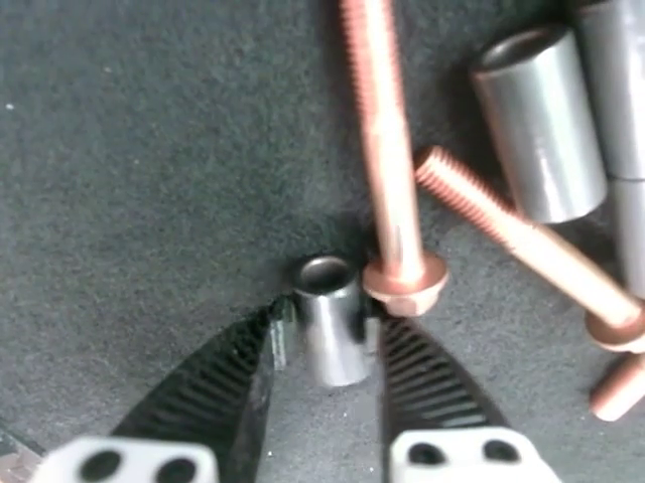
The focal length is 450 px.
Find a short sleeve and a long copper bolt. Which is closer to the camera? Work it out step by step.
Short sleeve: pixel (332, 323), depth ≈ 11.7 cm
Long copper bolt: pixel (385, 151), depth ≈ 9.6 cm
Depths: 9.6 < 11.7
Closer: long copper bolt
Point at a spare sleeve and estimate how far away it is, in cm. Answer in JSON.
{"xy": [534, 127], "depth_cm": 8.4}
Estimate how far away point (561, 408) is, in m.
0.156
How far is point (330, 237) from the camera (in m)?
0.121
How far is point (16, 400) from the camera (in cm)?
17.5
